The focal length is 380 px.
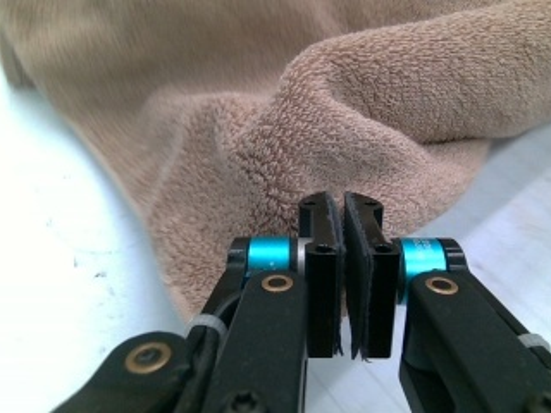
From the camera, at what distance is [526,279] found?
0.17 metres

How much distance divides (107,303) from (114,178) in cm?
6.7

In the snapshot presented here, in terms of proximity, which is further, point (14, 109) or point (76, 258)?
point (14, 109)

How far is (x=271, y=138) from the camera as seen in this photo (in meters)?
0.14

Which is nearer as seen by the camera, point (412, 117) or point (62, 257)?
point (412, 117)

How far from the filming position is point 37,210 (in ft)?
0.66

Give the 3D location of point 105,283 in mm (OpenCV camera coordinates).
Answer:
(-79, 36, 180)

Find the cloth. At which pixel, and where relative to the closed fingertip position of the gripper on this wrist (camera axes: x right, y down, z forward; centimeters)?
[221,155], offset (-4.0, -2.9, 4.5)

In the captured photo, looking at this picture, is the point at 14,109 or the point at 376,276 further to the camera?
the point at 14,109

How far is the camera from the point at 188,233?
0.17 meters

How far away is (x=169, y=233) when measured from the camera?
0.17m

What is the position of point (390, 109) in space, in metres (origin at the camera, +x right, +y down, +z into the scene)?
(0.051, -0.043, 0.163)

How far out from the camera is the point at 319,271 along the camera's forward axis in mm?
81

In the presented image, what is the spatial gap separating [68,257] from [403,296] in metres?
0.17

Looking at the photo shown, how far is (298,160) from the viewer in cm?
14.5

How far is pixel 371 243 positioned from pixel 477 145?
0.458 feet

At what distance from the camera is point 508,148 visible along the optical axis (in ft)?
0.71

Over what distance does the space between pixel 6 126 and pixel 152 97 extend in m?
0.09
